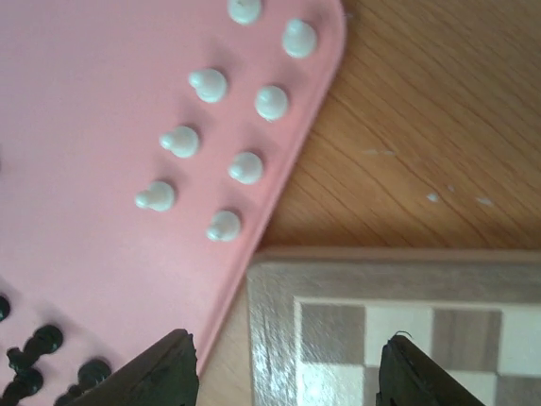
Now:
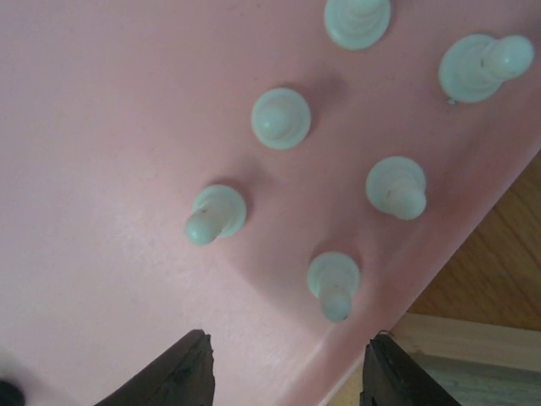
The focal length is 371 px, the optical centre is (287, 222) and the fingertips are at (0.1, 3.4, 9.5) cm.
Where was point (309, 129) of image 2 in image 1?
[198, 144]
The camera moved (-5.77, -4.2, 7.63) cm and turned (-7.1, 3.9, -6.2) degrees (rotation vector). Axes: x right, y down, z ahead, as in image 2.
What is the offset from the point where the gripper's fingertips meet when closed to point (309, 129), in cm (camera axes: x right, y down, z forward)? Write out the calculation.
Match in image 1: (198, 144)
Lens distortion: small
With the camera's turn undone = (198, 144) rotated by (7.1, -3.9, 6.2) degrees = (179, 81)
Disparity in x = 179 - 309 = -130 px
Pixels from centre = 179 - 287 = -108 px
Depth = (focal length · move right - pixels from centre · move ahead) / disparity = (371 · (-5.77) - (-108) · 7.63) / (-130) = (-2140.67 - (-824.04)) / (-130) = -1316.63 / (-130) = 10.1 cm
Right of the camera = (x - centre x) · depth / focal length = (309 - 287) · 10.1 / 371 = 0.6 cm
Down from the camera = (y - centre y) · depth / focal length = (129 - 222) · 10.1 / 371 = -2.5 cm
Offset = (right, down, depth) - fingertips = (0.6, -2.5, 10.1) - (0.1, 3.4, 9.5) = (0.5, -5.9, 0.6) cm
Between the fingers? no
